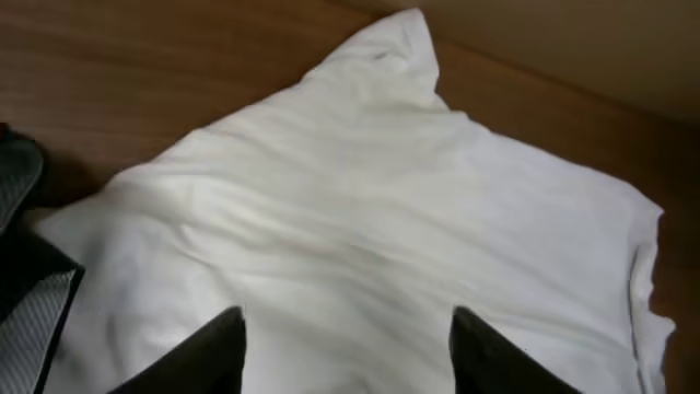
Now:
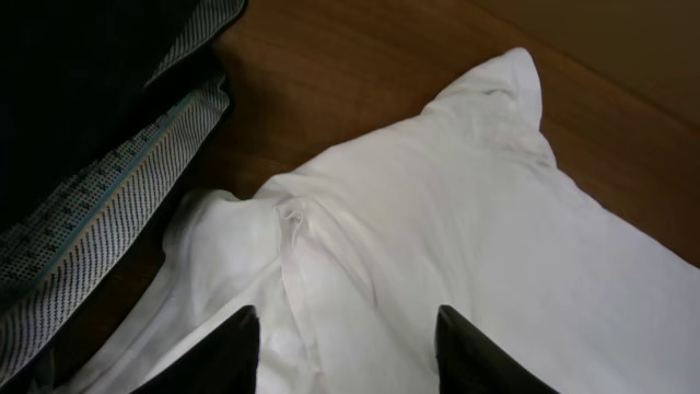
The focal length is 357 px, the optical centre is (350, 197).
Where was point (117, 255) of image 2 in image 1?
out of view
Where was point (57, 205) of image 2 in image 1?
out of view
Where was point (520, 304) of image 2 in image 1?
hidden
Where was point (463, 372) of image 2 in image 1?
on the gripper
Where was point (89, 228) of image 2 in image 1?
out of view
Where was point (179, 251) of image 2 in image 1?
out of view
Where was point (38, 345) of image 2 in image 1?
out of view
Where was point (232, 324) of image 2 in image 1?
on the gripper
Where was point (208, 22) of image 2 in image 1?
out of view
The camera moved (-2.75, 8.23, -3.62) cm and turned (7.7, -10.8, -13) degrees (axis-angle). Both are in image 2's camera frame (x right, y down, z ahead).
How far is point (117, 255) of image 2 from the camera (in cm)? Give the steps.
Match in image 1: out of view, so can't triangulate
Depth by eye ≈ 15.2 cm
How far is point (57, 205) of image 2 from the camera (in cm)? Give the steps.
Match in image 1: out of view, so can't triangulate
Depth by eye ≈ 14.0 cm
